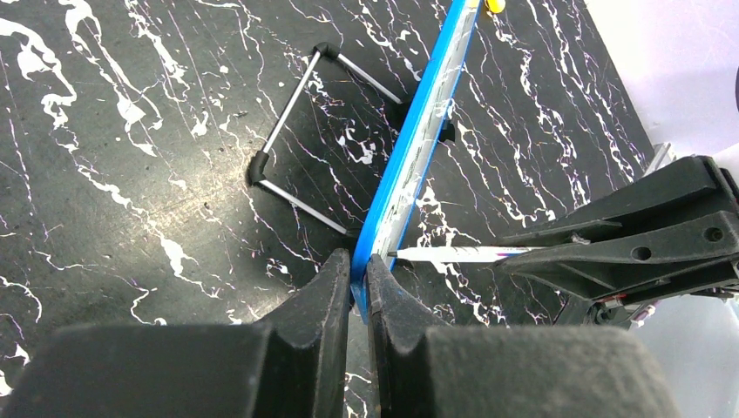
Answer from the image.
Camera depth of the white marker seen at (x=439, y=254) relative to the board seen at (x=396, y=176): farther.
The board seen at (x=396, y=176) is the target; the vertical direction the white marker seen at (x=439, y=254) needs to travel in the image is up.
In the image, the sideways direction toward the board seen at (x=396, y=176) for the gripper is right.
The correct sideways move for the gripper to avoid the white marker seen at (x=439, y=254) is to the left.
